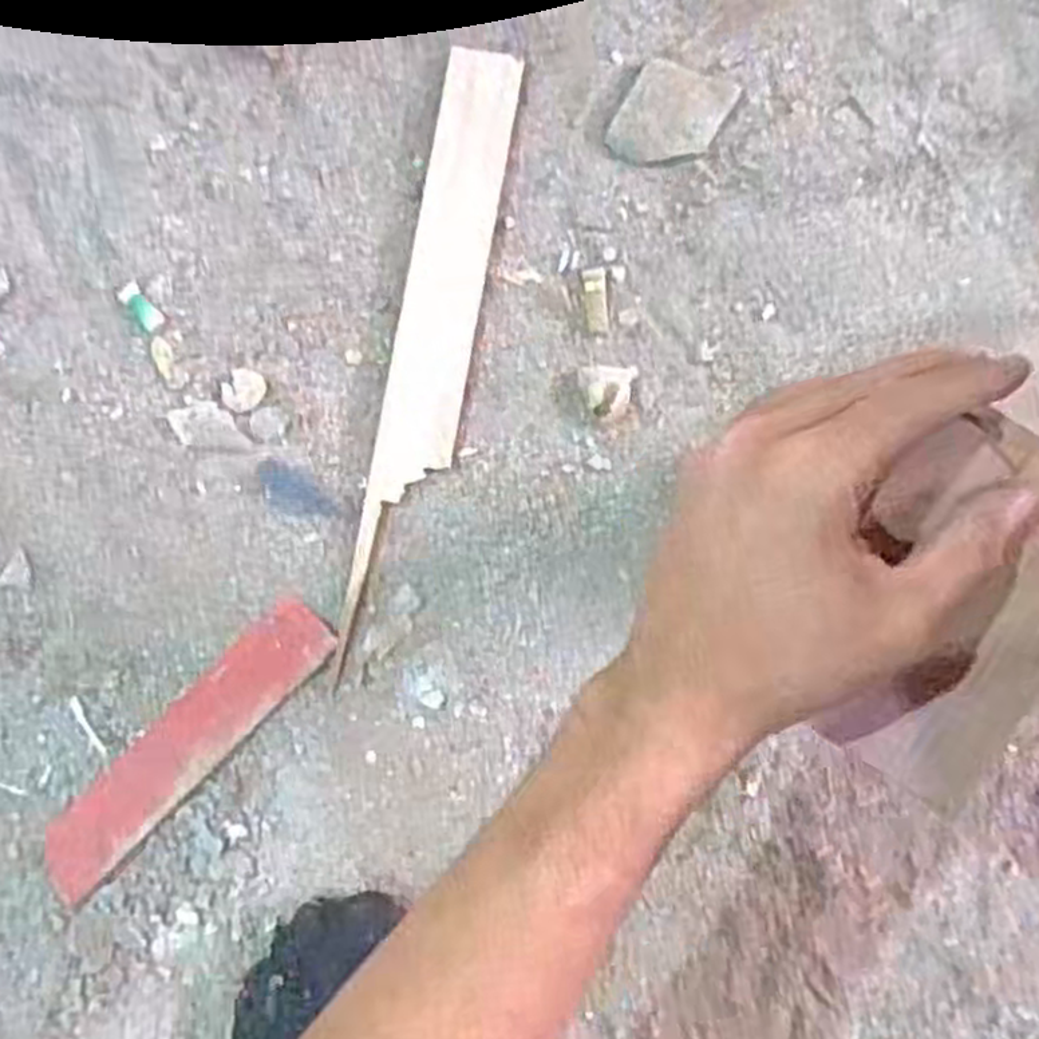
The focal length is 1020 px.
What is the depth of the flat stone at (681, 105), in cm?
50.5
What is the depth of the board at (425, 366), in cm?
49.7
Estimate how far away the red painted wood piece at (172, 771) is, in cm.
48.9
